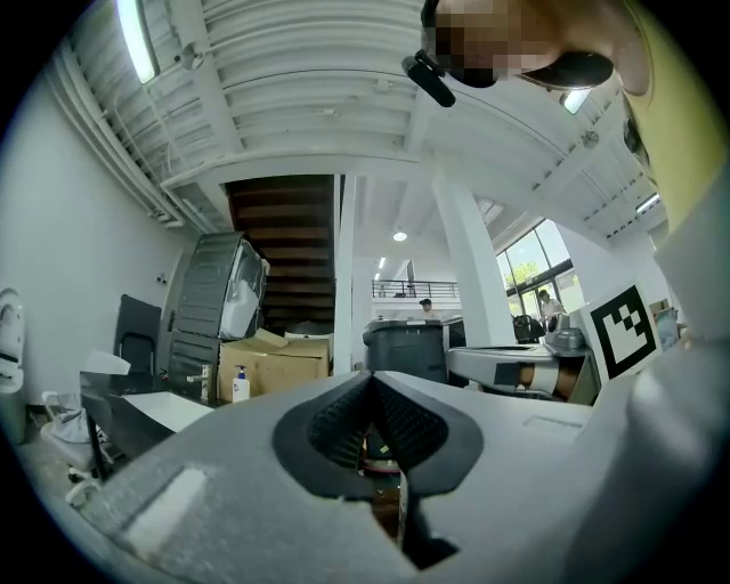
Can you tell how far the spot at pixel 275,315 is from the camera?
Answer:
265.8 cm
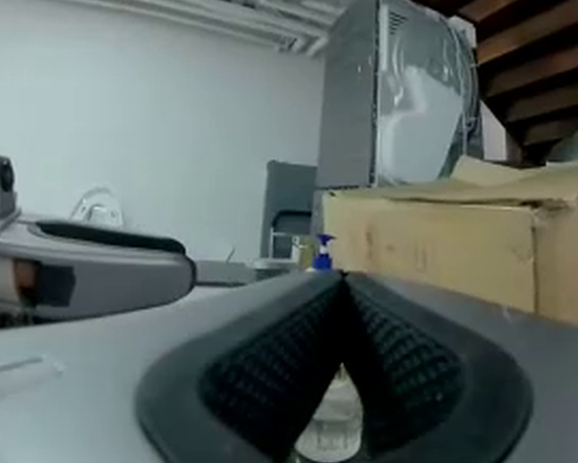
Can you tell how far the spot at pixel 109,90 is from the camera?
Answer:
238.4 cm
